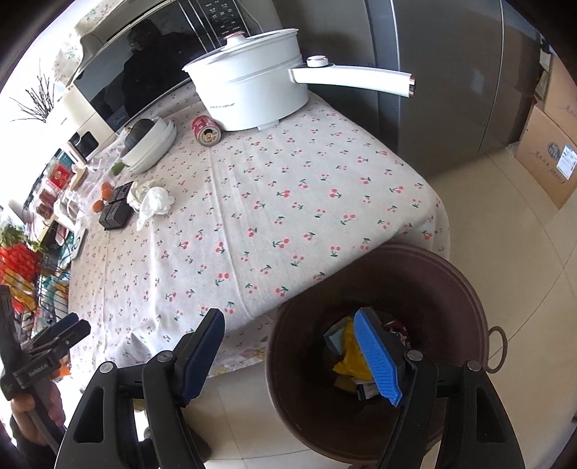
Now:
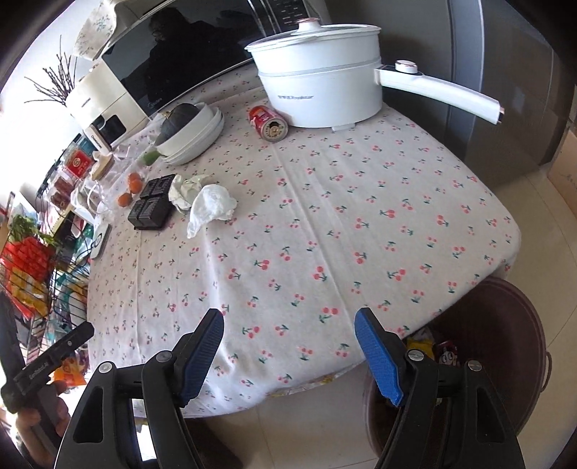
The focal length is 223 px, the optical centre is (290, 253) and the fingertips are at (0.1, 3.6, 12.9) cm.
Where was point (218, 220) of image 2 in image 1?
[159, 215]
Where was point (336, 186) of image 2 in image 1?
[246, 177]
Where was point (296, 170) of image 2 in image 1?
[220, 168]
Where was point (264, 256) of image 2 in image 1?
[185, 239]
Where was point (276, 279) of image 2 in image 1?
[190, 255]
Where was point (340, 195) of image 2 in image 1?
[248, 184]
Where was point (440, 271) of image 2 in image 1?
[324, 237]
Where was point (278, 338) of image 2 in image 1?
[187, 299]
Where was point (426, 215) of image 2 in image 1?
[320, 191]
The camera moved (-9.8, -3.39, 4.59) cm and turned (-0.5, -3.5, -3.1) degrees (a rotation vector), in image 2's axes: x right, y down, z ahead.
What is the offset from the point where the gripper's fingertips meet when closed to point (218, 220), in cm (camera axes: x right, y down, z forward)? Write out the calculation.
Same point in image 1: (159, 215)
Lens distortion: too large to triangulate
Estimated depth: about 29.8 cm
Right of the camera: about -10.0 cm
Down from the camera: about -4.7 cm
Offset = (right, down, depth) - fingertips = (-10.0, -4.7, 29.8) - (0.1, 3.6, 12.9) = (-10.1, -8.3, 16.9) cm
Between the fingers? no
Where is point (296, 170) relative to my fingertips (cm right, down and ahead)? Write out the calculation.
Same point in image 1: (220, 168)
Lens distortion: too large to triangulate
Estimated depth: about 30.5 cm
Right of the camera: about 1.0 cm
Down from the camera: about -12.0 cm
Offset = (right, down, depth) - fingertips = (1.0, -12.0, 30.5) - (0.1, 3.6, 12.9) = (0.9, -15.6, 17.6) cm
Between the fingers? no
